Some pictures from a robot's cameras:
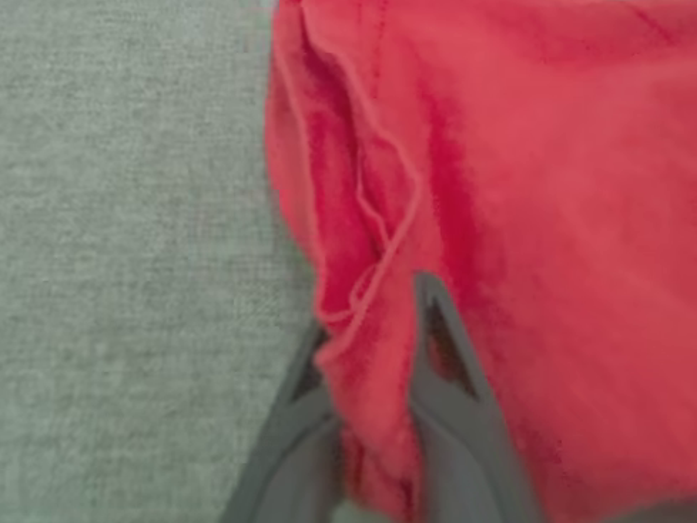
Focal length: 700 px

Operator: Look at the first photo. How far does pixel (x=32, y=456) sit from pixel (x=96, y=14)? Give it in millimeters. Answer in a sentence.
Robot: As the crow flies, pixel (x=96, y=14) to pixel (x=32, y=456) is 118mm.
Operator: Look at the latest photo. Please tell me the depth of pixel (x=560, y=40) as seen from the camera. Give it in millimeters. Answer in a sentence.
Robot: The camera is separated from pixel (x=560, y=40) by 171mm.
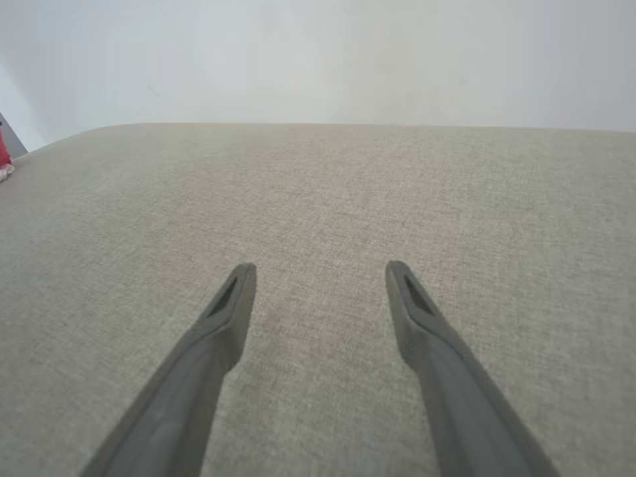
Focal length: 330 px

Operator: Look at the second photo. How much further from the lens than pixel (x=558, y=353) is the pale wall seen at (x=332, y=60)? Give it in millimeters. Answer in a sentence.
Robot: The distance from the camera to the pale wall seen at (x=332, y=60) exceeds that to pixel (x=558, y=353) by 396mm.
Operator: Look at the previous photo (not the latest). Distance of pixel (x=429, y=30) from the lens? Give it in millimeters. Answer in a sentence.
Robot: Pixel (x=429, y=30) sits 168mm from the camera.
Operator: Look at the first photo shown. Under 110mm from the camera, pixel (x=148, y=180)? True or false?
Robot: false
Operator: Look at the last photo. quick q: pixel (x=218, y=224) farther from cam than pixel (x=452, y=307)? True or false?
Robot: true
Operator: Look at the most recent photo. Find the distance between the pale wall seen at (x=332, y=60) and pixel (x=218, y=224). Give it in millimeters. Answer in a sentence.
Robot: The distance of the pale wall seen at (x=332, y=60) from pixel (x=218, y=224) is about 400mm.
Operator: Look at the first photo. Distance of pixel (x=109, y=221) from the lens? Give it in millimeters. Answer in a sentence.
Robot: Measured from the camera, pixel (x=109, y=221) is 139mm away.
